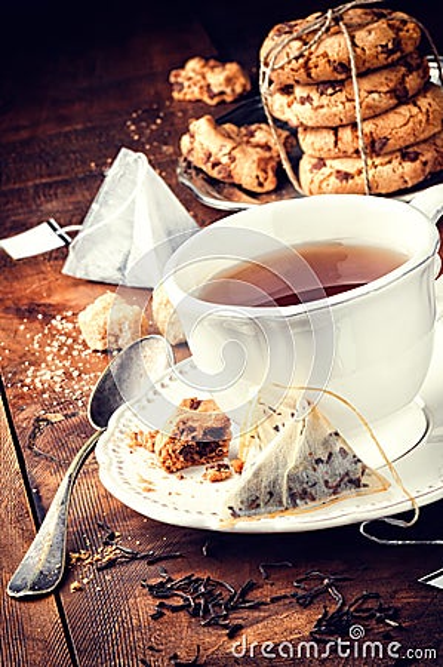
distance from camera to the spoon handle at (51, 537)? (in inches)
26.3 in.
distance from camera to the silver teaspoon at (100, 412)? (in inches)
28.8 in.
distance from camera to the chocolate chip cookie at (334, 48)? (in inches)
33.2 in.
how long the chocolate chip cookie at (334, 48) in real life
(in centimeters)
7.6 cm.
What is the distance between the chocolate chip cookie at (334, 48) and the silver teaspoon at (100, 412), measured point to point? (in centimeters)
22.5 cm.
